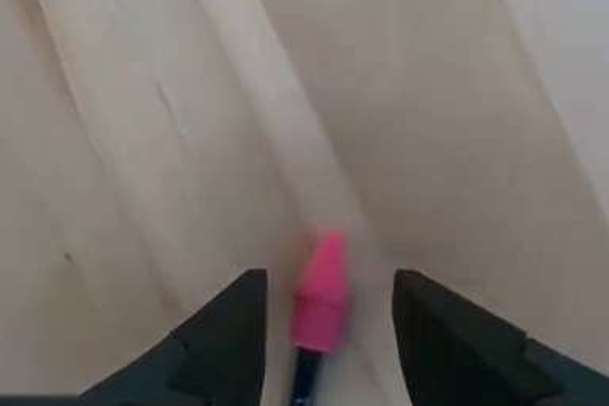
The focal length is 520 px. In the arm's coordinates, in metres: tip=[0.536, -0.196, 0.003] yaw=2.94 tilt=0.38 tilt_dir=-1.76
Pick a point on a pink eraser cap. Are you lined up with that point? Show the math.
Pink eraser cap: at (322, 292)
Spot straight below the gripper: (326, 307)
Offset right in the image ≈ -0.001 m
Offset up in the image ≈ 0.003 m
Image right, in the arm's axes = (cos(yaw), sin(yaw)) = (cos(2.94), sin(2.94)) = (-0.980, 0.200)
Image up, in the arm's axes = (-sin(yaw), cos(yaw)) = (-0.200, -0.980)
Move = offset right * image right + offset up * image up = -0.001 * (-0.980, 0.200) + 0.003 * (-0.200, -0.980) = (0.000, -0.003) m
Goal = tip + move = (0.536, -0.196) + (0.000, -0.003) = (0.536, -0.199) m
Length of the move = sqrt(0.000^2 + (-0.003)^2) = 0.003 m
Lined up (within 0.02 m)? 0.003 < 0.02, so yes
